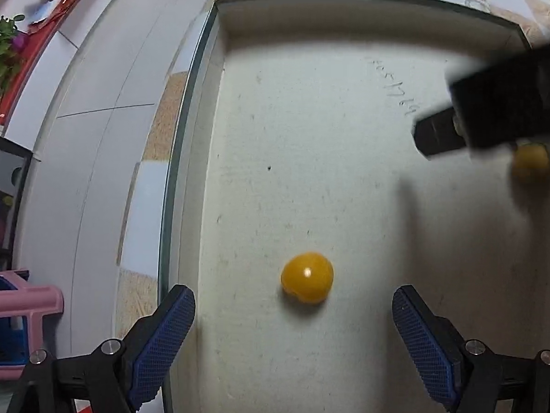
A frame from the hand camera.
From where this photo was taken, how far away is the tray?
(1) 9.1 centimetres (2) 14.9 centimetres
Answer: 2
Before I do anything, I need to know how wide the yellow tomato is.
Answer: 2.2 centimetres.
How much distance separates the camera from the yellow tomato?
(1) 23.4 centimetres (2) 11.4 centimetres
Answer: 2
